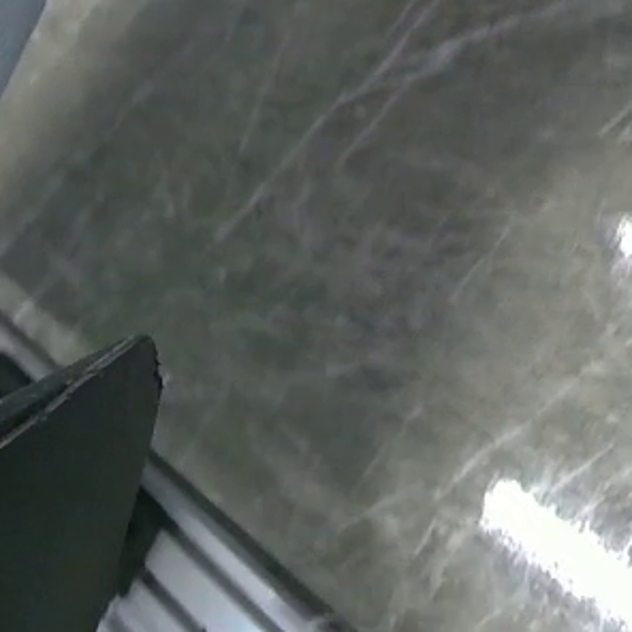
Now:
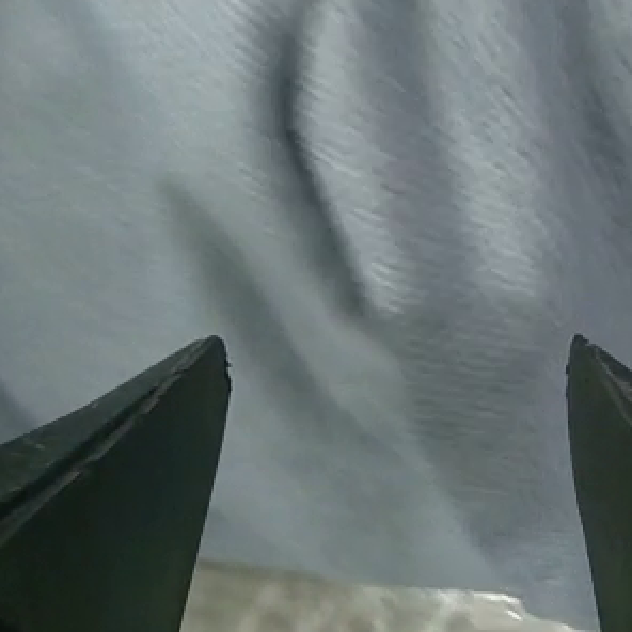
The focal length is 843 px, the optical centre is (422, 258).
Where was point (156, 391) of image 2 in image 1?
on the gripper
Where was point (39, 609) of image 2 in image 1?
on the gripper
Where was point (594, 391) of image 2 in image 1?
on the gripper
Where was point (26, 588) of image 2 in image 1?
on the gripper
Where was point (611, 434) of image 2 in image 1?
on the gripper
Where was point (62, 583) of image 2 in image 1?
on the gripper
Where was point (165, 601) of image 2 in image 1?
on the gripper
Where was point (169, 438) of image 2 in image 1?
on the gripper
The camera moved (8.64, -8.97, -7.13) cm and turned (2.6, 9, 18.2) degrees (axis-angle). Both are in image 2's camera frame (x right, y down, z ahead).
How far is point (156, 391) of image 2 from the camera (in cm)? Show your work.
Match in image 1: it moves with the camera, so can't triangulate
Estimated depth ≈ 11.5 cm
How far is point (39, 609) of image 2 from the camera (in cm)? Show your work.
Match in image 1: it moves with the camera, so can't triangulate
Estimated depth ≈ 7.9 cm
